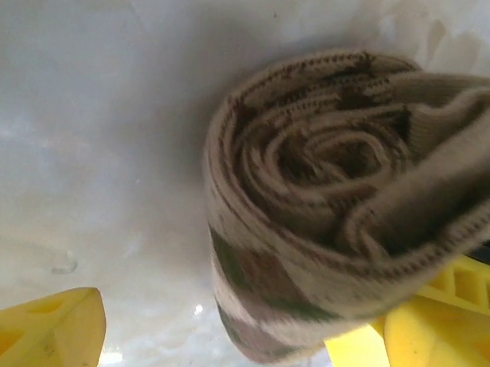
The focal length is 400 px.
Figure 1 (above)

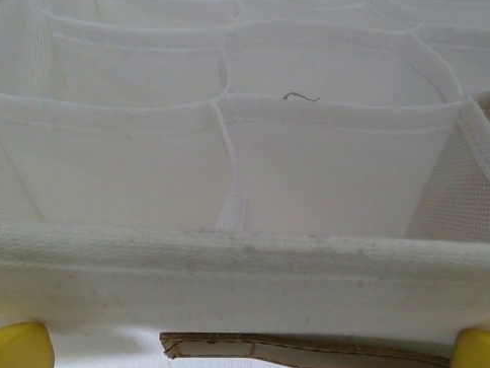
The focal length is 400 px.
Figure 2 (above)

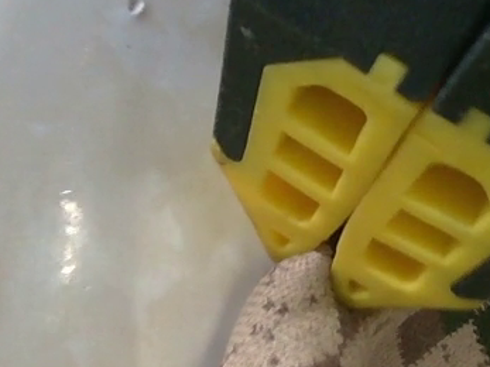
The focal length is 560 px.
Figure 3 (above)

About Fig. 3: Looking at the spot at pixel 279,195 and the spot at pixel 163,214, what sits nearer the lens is the spot at pixel 279,195.
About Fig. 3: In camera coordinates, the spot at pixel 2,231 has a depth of 0.108 metres.
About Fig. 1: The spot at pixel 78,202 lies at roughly 0.086 metres from the camera.
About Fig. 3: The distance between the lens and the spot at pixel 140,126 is 0.123 metres.
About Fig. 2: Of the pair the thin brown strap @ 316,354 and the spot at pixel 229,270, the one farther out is the thin brown strap @ 316,354.
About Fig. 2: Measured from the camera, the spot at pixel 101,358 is 0.108 metres away.
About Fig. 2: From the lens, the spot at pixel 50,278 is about 0.072 metres away.
